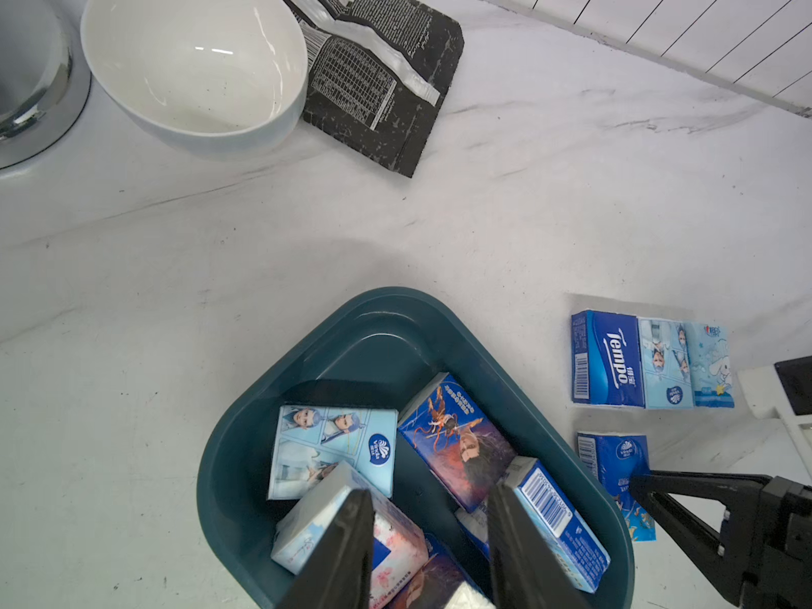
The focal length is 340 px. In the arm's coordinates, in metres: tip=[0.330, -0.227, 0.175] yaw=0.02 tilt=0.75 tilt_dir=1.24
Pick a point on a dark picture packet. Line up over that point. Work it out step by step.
Dark picture packet: at (454, 449)
Going straight down, the gripper lands at: (360, 440)
Gap right in the image ≈ 0.062 m
Gap up in the image ≈ -0.007 m
Image right, in the arm's axes = (cos(yaw), sin(yaw)) = (cos(0.02), sin(0.02)) = (1.000, 0.020)
Image up, in the arm's axes = (-sin(yaw), cos(yaw)) = (-0.020, 1.000)
Move = gap right × image right + gap up × image up = 0.062 × (1.000, 0.020) + (-0.007) × (-0.020, 1.000) = (0.062, -0.006) m
New position = tip + move = (0.330, -0.227) + (0.062, -0.006) = (0.392, -0.233) m
Distance to move = √(0.062² + (-0.006)²) = 0.062 m
Lined up before moving (within 0.02 m)? 0.062 ≥ 0.02, so no
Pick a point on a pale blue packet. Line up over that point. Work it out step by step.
Pale blue packet: at (333, 449)
Going straight down, the gripper lands at: (360, 440)
Gap right in the image ≈ -0.016 m
Gap up in the image ≈ -0.004 m
Image right, in the arm's axes = (cos(yaw), sin(yaw)) = (cos(0.02), sin(0.02)) = (1.000, 0.020)
Image up, in the arm's axes = (-sin(yaw), cos(yaw)) = (-0.020, 1.000)
Move = gap right × image right + gap up × image up = -0.016 × (1.000, 0.020) + (-0.004) × (-0.020, 1.000) = (-0.016, -0.004) m
New position = tip + move = (0.330, -0.227) + (-0.016, -0.004) = (0.314, -0.231) m
Distance to move = √((-0.016)² + (-0.004)²) = 0.016 m
Lined up before moving (within 0.02 m)? 0.016 < 0.02, so yes
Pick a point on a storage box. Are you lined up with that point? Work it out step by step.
Storage box: at (381, 338)
Going straight down, the gripper lands at: (360, 440)
Gap right in the image ≈ 0.017 m
Gap up in the image ≈ 0.064 m
Image right, in the arm's axes = (cos(yaw), sin(yaw)) = (cos(0.02), sin(0.02)) = (1.000, 0.020)
Image up, in the arm's axes = (-sin(yaw), cos(yaw)) = (-0.020, 1.000)
Move = gap right × image right + gap up × image up = 0.017 × (1.000, 0.020) + 0.064 × (-0.020, 1.000) = (0.016, 0.064) m
New position = tip + move = (0.330, -0.227) + (0.016, 0.064) = (0.346, -0.163) m
Distance to move = √(0.016² + 0.064²) = 0.066 m
Lined up (within 0.02 m)? 0.066 ≥ 0.02, so no
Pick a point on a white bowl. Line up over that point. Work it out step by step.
White bowl: at (195, 68)
Going straight down, the gripper lands at: (360, 440)
Gap right in the image ≈ -0.121 m
Gap up in the image ≈ 0.237 m
Image right, in the arm's axes = (cos(yaw), sin(yaw)) = (cos(0.02), sin(0.02)) = (1.000, 0.020)
Image up, in the arm's axes = (-sin(yaw), cos(yaw)) = (-0.020, 1.000)
Move = gap right × image right + gap up × image up = -0.121 × (1.000, 0.020) + 0.237 × (-0.020, 1.000) = (-0.126, 0.235) m
New position = tip + move = (0.330, -0.227) + (-0.126, 0.235) = (0.204, 0.008) m
Distance to move = √((-0.126)² + 0.235²) = 0.267 m
Lined up before moving (within 0.02 m)? 0.267 ≥ 0.02, so no
